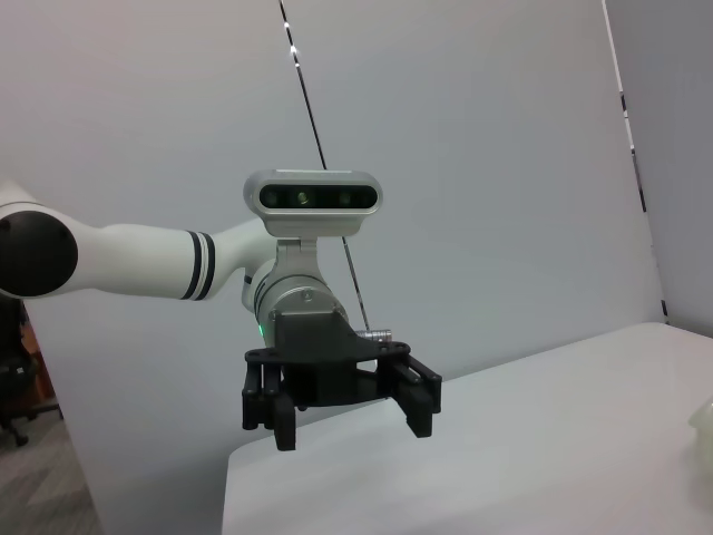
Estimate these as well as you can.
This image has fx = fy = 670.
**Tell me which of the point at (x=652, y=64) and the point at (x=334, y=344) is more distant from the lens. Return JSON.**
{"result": "point at (x=652, y=64)"}

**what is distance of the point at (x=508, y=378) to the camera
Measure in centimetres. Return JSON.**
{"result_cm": 85.9}

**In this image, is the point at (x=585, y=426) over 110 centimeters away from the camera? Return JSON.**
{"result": false}

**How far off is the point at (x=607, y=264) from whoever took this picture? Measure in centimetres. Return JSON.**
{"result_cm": 92.9}

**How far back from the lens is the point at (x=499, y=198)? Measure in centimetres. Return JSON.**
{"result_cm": 89.7}

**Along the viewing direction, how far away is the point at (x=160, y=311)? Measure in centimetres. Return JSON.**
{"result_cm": 85.4}

